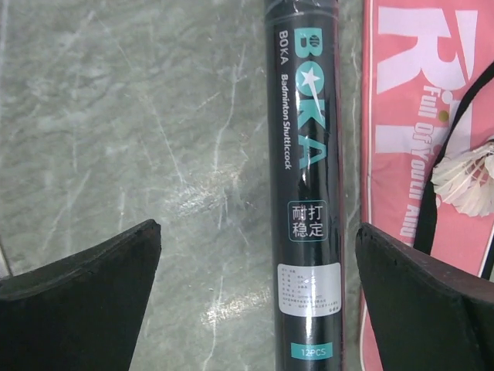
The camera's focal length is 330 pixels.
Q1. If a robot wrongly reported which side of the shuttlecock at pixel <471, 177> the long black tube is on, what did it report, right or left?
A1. Right

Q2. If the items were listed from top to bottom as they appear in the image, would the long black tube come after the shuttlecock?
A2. No

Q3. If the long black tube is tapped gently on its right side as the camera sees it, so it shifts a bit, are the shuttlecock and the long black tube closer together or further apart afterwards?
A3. Further apart

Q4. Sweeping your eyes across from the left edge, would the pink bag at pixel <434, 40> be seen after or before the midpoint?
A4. After

